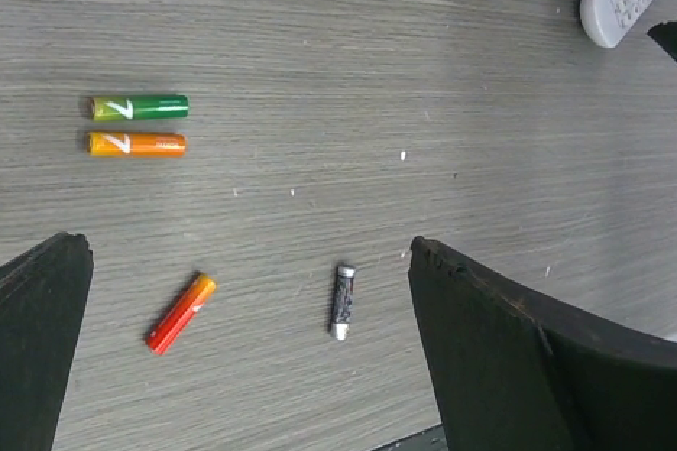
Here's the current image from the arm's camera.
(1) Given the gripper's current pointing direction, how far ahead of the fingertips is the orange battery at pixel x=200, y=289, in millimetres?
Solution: 51 mm
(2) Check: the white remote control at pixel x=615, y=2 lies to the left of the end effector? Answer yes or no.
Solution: no
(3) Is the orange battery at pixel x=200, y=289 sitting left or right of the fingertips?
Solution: left
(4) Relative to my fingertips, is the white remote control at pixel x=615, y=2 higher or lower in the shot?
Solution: higher
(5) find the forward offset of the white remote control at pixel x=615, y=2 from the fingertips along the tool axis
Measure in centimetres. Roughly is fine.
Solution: 26 cm
